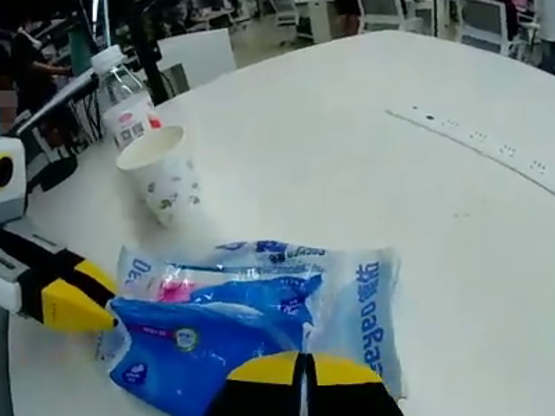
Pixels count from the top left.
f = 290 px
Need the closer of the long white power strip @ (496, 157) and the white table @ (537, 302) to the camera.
That's the white table.

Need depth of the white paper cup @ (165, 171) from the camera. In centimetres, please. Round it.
It's 23cm away.

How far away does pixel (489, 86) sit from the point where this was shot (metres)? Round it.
About 0.40m.

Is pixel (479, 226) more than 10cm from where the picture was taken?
yes

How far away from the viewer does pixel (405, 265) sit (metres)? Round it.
I'd say 0.19m.

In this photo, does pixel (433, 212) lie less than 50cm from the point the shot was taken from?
yes

